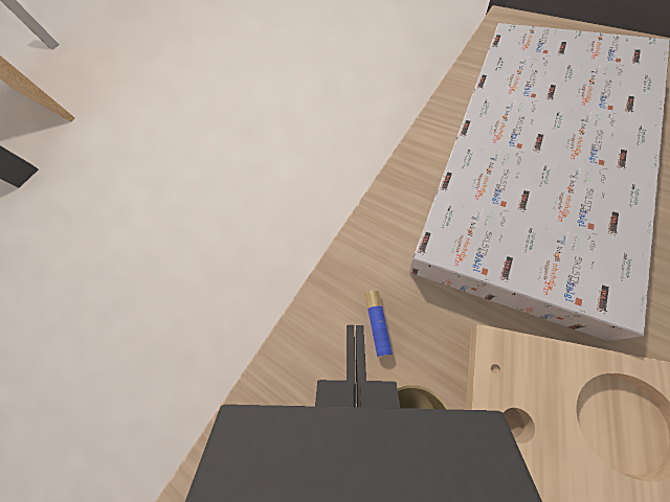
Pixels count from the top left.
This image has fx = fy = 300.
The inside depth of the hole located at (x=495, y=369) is 0.3 centimetres.
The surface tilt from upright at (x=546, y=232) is 90 degrees.
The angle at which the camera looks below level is 66 degrees.
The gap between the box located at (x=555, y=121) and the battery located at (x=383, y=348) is 2.7 centimetres.
